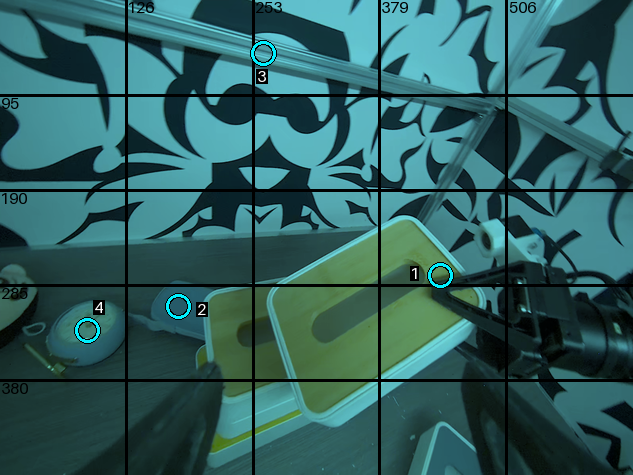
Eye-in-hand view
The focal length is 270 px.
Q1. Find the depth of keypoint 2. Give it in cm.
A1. 50 centimeters.

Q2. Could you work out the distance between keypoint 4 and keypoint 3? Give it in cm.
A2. 50 centimeters.

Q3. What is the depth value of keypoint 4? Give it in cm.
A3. 43 centimeters.

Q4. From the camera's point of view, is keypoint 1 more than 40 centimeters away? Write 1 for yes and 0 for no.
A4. 0

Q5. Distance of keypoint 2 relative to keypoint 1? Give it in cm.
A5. 45 centimeters.

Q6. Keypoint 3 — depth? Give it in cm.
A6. 47 centimeters.

